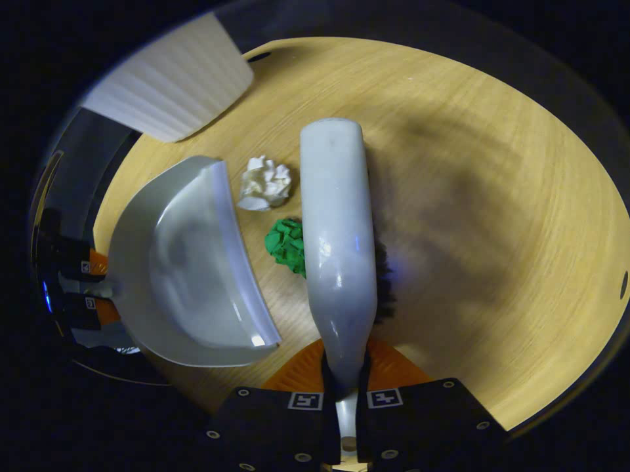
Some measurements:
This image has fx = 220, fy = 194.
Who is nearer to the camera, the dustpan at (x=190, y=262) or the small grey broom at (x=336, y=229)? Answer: small grey broom
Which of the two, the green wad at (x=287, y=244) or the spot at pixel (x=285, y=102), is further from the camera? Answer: spot at pixel (x=285, y=102)
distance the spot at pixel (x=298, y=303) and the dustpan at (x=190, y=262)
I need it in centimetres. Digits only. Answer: 12.2
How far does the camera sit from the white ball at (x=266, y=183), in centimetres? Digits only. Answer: 14.8
